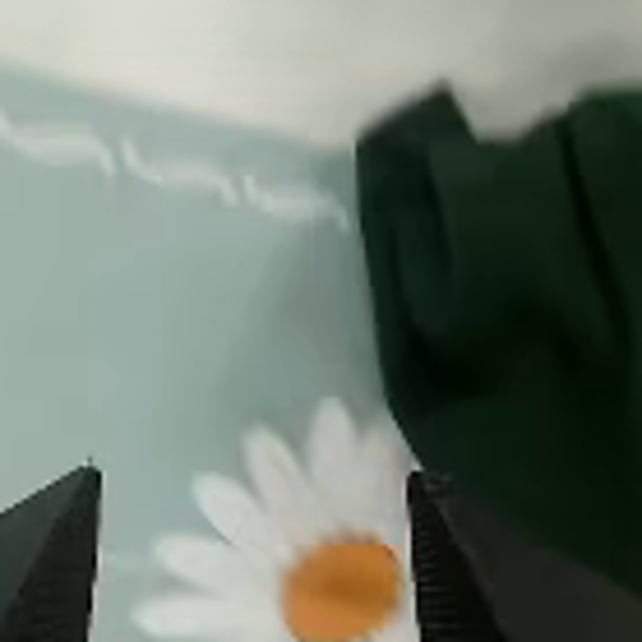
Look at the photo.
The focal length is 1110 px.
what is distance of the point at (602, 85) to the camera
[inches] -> 13.6
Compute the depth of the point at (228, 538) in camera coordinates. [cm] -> 31.7
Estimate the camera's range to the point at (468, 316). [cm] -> 31.9
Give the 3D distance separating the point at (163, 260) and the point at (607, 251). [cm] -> 12.8
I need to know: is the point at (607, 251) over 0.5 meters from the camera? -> no
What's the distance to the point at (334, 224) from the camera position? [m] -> 0.321
